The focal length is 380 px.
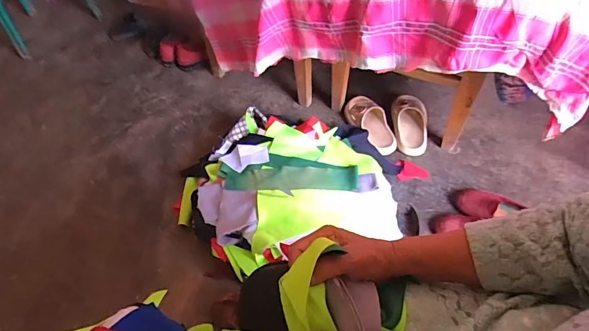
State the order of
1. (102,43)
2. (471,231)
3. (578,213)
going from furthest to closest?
(102,43), (471,231), (578,213)

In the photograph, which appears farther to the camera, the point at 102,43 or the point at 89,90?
the point at 102,43

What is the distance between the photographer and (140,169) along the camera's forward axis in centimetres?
110.4

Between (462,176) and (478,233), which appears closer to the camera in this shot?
(478,233)

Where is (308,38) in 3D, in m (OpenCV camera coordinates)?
(0.033, -0.298, 0.897)

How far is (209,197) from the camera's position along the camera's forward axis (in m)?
0.927

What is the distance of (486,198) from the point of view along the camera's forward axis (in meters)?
0.945

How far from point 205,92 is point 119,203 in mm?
466

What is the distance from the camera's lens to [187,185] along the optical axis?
3.388 ft

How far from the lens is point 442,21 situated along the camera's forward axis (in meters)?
0.687

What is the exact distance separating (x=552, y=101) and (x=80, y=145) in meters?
1.225

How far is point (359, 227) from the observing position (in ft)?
2.935

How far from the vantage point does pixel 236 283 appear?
878 mm

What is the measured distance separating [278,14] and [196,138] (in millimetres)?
475

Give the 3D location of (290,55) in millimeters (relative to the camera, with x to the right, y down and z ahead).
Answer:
(-10, -280, 974)

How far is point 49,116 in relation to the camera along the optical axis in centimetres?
124.7

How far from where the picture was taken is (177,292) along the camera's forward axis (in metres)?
0.898

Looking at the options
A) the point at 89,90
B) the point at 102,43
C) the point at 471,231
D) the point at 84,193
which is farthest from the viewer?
the point at 102,43

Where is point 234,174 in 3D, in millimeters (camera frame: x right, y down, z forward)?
(-150, 24, 960)

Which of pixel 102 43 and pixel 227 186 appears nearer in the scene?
pixel 227 186

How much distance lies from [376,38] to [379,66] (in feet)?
0.197

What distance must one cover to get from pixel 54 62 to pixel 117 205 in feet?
2.505

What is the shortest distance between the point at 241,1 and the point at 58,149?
0.708 metres
